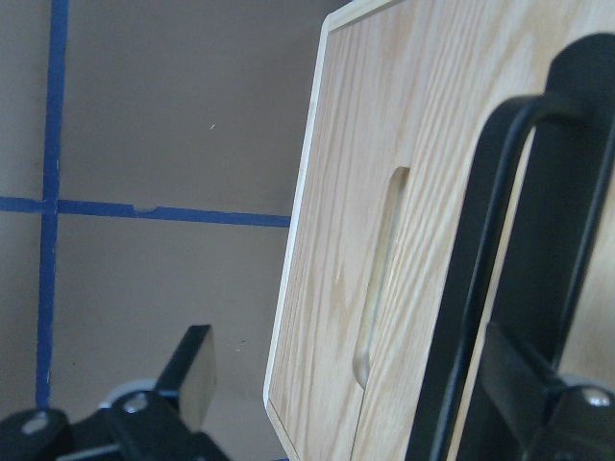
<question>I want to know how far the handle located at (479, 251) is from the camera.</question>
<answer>13.2 cm</answer>
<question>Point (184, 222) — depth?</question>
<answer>34.9 cm</answer>
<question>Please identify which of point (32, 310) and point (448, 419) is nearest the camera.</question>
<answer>point (448, 419)</answer>
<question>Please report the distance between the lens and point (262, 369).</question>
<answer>40.3 cm</answer>
